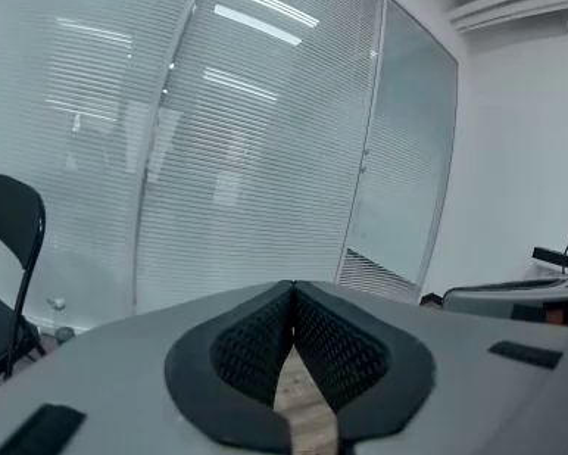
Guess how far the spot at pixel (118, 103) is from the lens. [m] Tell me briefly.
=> Its depth is about 0.7 m.
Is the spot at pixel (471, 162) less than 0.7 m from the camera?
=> Nope
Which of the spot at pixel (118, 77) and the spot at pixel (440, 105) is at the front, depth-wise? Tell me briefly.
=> It looks like the spot at pixel (118, 77) is nearer.
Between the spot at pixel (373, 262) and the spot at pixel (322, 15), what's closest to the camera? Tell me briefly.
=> The spot at pixel (322, 15) sits closer.
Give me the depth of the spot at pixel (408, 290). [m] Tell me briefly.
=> The camera is 1.8 m from the spot at pixel (408, 290).
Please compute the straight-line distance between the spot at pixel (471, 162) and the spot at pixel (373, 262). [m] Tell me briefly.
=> Just about 1.5 m.
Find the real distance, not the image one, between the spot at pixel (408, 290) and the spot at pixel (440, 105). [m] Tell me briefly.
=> It comes to 1.6 m.
